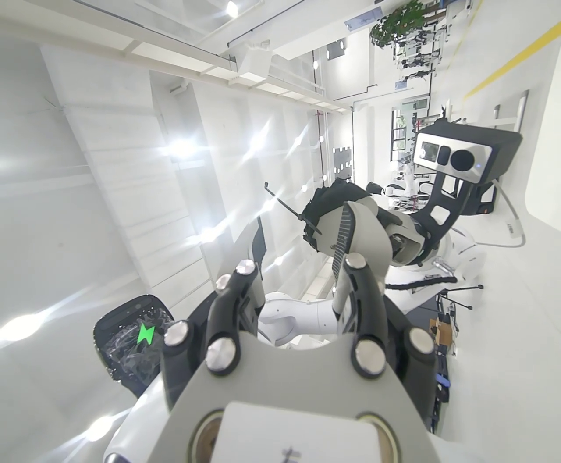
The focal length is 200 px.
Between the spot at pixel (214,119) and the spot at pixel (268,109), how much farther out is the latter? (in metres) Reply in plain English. That's about 1.39 metres.
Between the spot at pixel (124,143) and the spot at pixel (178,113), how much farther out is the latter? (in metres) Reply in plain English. That's about 0.91 metres.
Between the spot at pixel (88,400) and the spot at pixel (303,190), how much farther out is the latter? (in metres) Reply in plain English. That's about 4.00 metres.
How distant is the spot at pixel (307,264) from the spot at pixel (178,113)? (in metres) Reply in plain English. roughly 5.47 metres
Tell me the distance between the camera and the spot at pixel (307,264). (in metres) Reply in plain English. The camera is 6.87 metres from the spot at pixel (307,264).
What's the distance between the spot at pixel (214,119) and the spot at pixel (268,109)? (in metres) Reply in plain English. Roughly 1.88 metres in a straight line.
